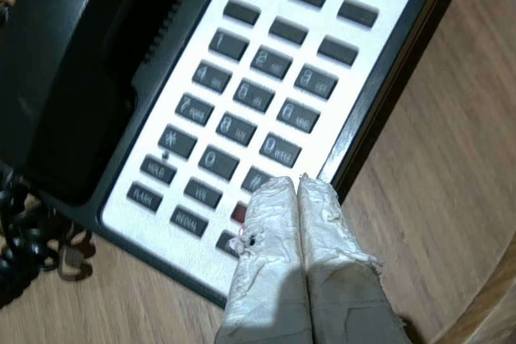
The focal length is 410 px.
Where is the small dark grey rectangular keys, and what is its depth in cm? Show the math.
Pixel: (237, 129)
Opposite edges: (219, 121), (252, 136)
Span in pixels = √((252 − 219)² + (136 − 121)²) = 36 px
Physical span ≈ 1.5 cm
Depth = focal length × physical span ÷ span in pixels = 410 × 1.5 ÷ 36 = 17.1 cm
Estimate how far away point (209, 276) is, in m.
0.158
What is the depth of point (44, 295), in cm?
19.6
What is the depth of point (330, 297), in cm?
8.0
